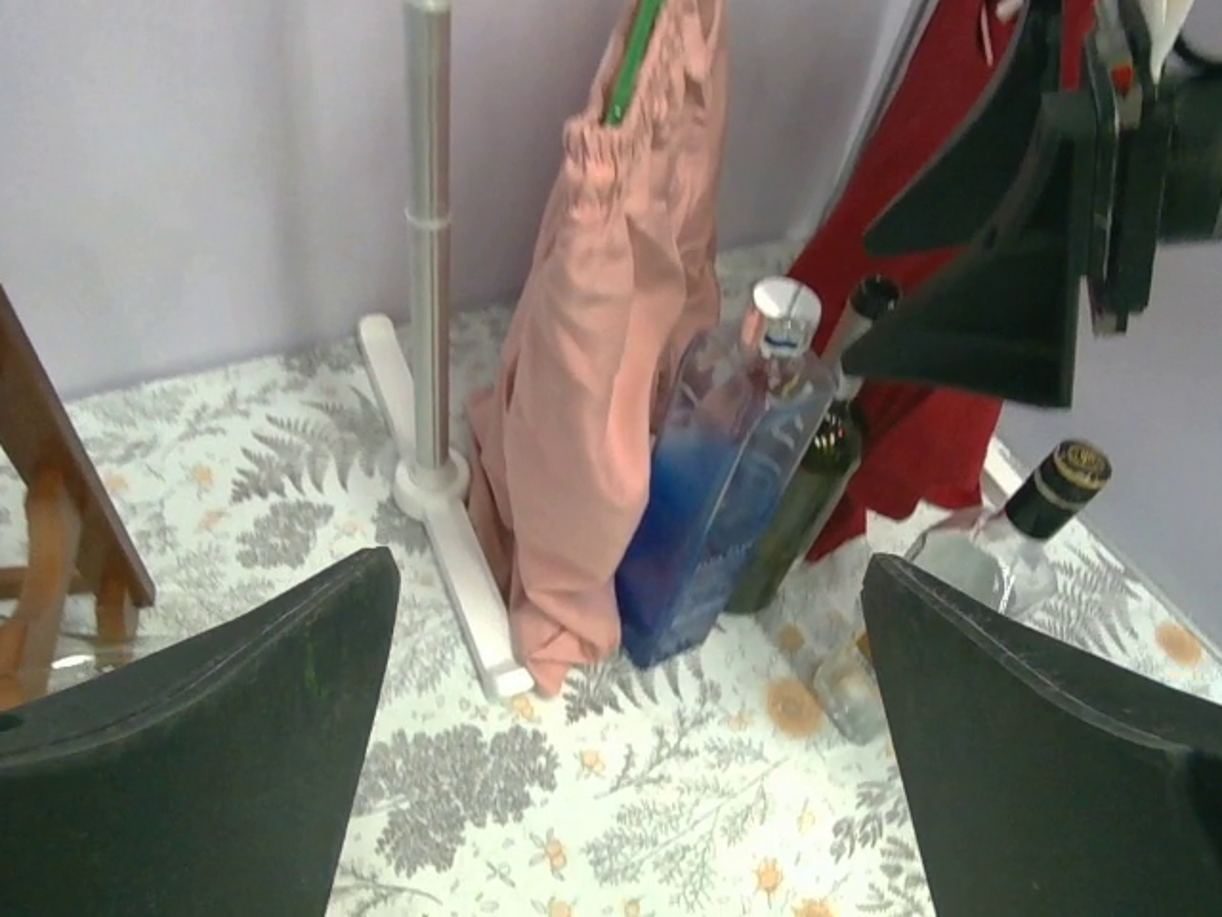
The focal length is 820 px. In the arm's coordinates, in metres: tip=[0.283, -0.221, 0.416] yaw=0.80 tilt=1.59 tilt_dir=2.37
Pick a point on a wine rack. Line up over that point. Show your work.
Wine rack: pixel (46, 449)
Going straight down, the gripper lands: below the picture
Error right in the picture ≈ -0.262 m
Error up in the picture ≈ 0.198 m
Picture right, in the arm's axes = (cos(yaw), sin(yaw)) = (cos(0.80), sin(0.80)) = (0.697, 0.717)
Picture up, in the arm's axes = (-sin(yaw), cos(yaw)) = (-0.717, 0.697)
Move = error right × picture right + error up × picture up = -0.262 × (0.697, 0.717) + 0.198 × (-0.717, 0.697) = (-0.325, -0.050) m
New position = tip + move = (0.283, -0.221) + (-0.325, -0.050) = (-0.042, -0.271) m
Length of the move = √((-0.325)² + (-0.050)²) = 0.329 m
Lined up to begin with (within 0.02 m)? 0.329 ≥ 0.02, so no
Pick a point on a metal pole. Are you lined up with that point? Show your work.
Metal pole: pixel (430, 249)
Going straight down, the gripper lands: below the picture
Error right in the picture ≈ -0.087 m
Error up in the picture ≈ 0.310 m
Picture right, in the arm's axes = (cos(yaw), sin(yaw)) = (cos(0.80), sin(0.80)) = (0.697, 0.717)
Picture up, in the arm's axes = (-sin(yaw), cos(yaw)) = (-0.717, 0.697)
Move = error right × picture right + error up × picture up = -0.087 × (0.697, 0.717) + 0.310 × (-0.717, 0.697) = (-0.283, 0.154) m
New position = tip + move = (0.283, -0.221) + (-0.283, 0.154) = (0.000, -0.067) m
Length of the move = √((-0.283)² + 0.154²) = 0.322 m
Lined up (within 0.02 m)? 0.322 ≥ 0.02, so no
